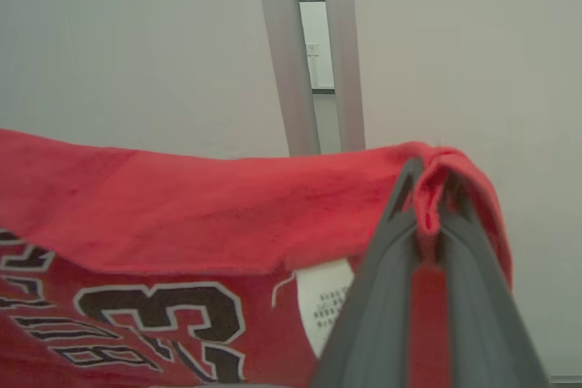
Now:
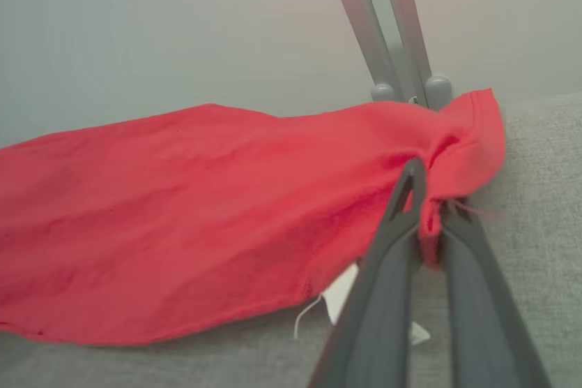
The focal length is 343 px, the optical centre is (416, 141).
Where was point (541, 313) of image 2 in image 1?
out of view
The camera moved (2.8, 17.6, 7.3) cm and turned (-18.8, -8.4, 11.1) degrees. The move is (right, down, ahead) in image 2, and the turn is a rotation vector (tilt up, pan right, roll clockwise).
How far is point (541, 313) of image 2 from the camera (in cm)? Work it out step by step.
Same point in image 1: out of view, so can't triangulate
Estimated depth ~ 13.3 cm
